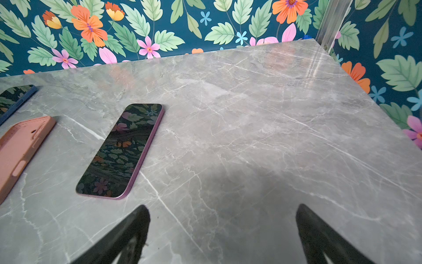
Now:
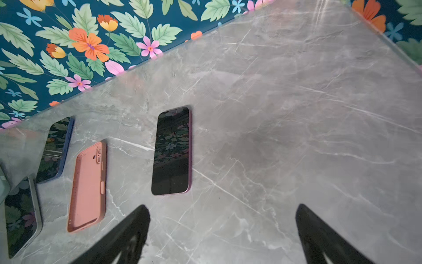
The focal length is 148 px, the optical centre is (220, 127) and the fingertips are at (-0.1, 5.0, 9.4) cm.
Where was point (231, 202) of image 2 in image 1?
[170, 226]
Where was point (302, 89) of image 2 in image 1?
[285, 118]
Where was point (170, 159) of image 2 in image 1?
[119, 156]
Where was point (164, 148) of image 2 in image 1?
[118, 140]
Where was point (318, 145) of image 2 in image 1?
[293, 179]
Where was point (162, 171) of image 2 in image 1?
[102, 166]
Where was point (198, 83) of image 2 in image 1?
[183, 88]
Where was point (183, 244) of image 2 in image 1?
out of view
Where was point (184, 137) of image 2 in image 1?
[146, 136]
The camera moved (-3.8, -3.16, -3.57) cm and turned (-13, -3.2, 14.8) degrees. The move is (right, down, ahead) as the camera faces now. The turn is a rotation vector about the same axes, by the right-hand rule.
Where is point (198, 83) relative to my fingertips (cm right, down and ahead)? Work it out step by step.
In image 1: (183, 88)
Lens distortion: small
Without the rotation = (183, 88) rotated by (13, 3.2, -14.8) degrees = (175, 61)
Shift in x = 175 - 198 = -23 px
Pixels from centre = 175 - 220 = -45 px
Depth = (focal length * move right - pixels from centre * move ahead) / shift = (148 * (-3.8) - (-45) * (-3.57)) / (-23) = (-562.4 - 160.65) / (-23) = -723.05 / (-23) = 31.4 cm
Right of the camera ≈ -4.6 cm
Down from the camera ≈ -8.9 cm
From the fingertips = (right, down, depth) - fingertips = (-4.6, -8.9, 31.4) - (-0.1, 5.0, 9.4) = (-4.5, -13.9, 22.0) cm
Between the fingers? no
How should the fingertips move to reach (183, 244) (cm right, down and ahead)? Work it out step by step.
In image 1: out of view, so can't triangulate
Estimated depth ≈ 21.3 cm
Right of the camera ≈ -5.4 cm
Down from the camera ≈ 15.9 cm
From the fingertips = (right, down, depth) - fingertips = (-5.4, 15.9, 21.3) - (-0.1, 5.0, 9.4) = (-5.3, 10.9, 11.9) cm
Between the fingers? no
